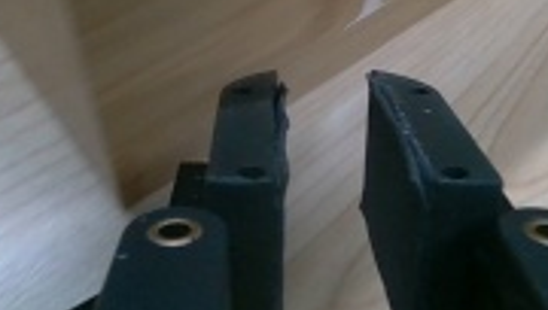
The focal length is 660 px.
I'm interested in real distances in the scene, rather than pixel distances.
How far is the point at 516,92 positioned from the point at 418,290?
0.092 meters

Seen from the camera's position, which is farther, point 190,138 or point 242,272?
point 190,138

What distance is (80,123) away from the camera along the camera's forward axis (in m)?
0.120

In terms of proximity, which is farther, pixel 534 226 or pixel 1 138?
pixel 1 138

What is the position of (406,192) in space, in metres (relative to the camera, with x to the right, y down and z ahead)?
(0.016, 0.004, 0.082)

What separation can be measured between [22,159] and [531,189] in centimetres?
10.8

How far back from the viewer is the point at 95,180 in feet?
0.449

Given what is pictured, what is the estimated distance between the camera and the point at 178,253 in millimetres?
67

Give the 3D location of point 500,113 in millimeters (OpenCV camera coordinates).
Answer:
(52, -10, 152)

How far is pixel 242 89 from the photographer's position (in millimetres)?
118

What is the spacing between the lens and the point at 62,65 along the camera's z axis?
4.06 inches

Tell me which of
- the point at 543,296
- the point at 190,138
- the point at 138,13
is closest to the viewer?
the point at 543,296

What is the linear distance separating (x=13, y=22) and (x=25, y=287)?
0.050 meters

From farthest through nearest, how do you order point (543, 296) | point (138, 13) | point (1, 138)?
1. point (1, 138)
2. point (138, 13)
3. point (543, 296)

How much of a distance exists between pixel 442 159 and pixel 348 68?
0.079 metres

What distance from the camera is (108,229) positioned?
13.2cm

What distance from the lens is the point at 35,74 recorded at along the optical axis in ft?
0.437

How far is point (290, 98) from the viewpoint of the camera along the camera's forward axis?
146mm

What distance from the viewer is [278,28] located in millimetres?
119

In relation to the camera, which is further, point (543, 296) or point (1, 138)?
point (1, 138)

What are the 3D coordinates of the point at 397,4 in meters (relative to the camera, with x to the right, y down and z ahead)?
(0.028, -0.034, 0.146)

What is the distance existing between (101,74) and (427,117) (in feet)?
0.152
